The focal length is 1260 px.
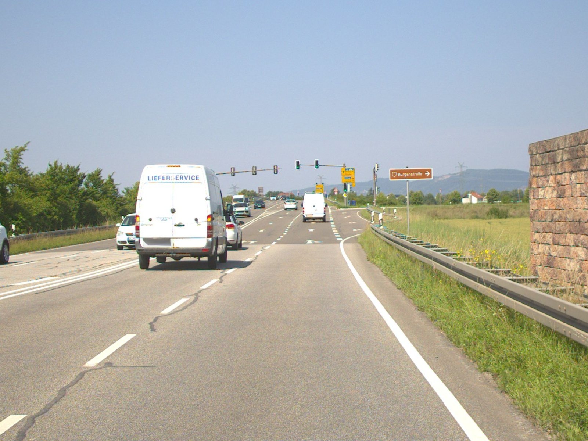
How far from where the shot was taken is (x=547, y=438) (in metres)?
8.36

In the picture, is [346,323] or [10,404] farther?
[346,323]

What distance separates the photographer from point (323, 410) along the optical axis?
9493 millimetres

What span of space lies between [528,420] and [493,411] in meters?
0.35

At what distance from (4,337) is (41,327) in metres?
1.18

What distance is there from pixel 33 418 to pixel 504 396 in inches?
146

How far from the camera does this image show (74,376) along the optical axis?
11.4 m

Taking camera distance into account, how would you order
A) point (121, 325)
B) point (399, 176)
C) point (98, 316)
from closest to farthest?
point (121, 325) → point (98, 316) → point (399, 176)

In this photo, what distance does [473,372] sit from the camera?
1168cm

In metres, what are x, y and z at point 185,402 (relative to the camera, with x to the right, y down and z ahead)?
(-0.85, 1.43, 9.95)

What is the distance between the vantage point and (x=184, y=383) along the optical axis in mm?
11041

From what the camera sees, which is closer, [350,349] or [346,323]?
[350,349]

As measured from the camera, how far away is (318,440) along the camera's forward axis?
8.35 meters

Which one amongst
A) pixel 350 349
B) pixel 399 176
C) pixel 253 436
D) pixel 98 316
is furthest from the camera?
pixel 399 176

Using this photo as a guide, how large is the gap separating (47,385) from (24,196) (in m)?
64.9

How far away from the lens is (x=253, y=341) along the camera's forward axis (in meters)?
14.5

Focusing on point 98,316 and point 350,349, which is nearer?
point 350,349

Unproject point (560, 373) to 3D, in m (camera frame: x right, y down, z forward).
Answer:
(2.11, 1.21, 9.95)

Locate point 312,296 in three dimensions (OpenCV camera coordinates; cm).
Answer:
(32, 129, 2170)

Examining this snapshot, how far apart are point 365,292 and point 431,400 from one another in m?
12.5

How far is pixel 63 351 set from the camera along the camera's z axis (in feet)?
44.4

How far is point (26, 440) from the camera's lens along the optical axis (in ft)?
27.3

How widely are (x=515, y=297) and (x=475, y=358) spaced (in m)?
1.18
